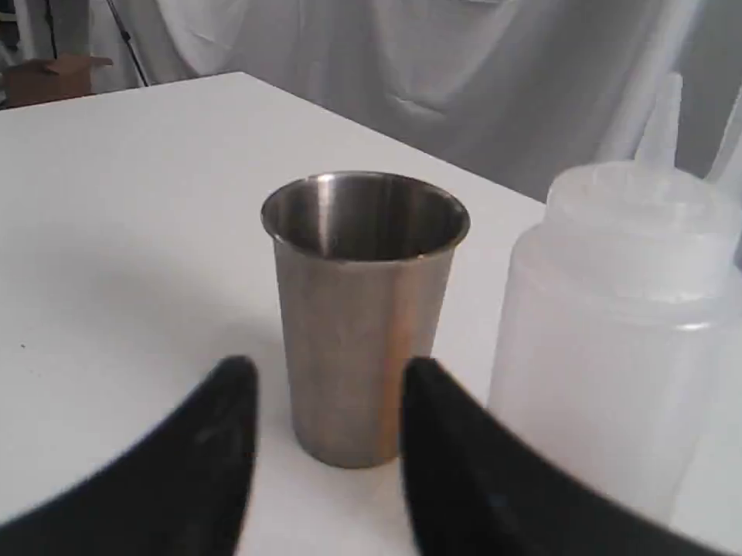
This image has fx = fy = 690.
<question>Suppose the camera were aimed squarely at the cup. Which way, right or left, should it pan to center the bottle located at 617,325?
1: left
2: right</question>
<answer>2</answer>
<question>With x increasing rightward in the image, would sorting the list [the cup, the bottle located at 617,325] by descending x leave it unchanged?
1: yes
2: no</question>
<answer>2</answer>
